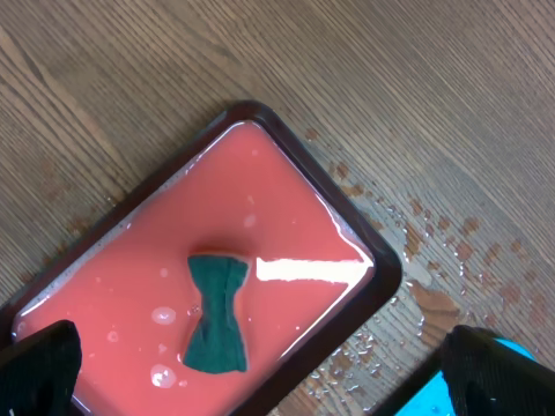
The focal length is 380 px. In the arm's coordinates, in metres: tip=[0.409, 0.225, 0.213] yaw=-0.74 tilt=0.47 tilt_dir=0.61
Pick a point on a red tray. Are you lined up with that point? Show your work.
Red tray: pixel (261, 376)
Spot straight below the gripper: (232, 255)
Gap right in the picture ≈ 0.027 m
Gap up in the picture ≈ -0.102 m
Picture right, in the arm's axes = (cos(yaw), sin(yaw)) = (cos(-0.74), sin(-0.74)) = (0.738, -0.674)
Picture up, in the arm's axes = (-sin(yaw), cos(yaw)) = (0.674, 0.738)
Move = gap right × picture right + gap up × picture up = 0.027 × (0.738, -0.674) + (-0.102) × (0.674, 0.738) = (-0.049, -0.093) m
Target = tip + move = (0.409, 0.225) + (-0.049, -0.093) = (0.360, 0.132) m
Distance to move = √((-0.049)² + (-0.093)²) = 0.105 m
Lined up (within 0.02 m)? 0.105 ≥ 0.02, so no
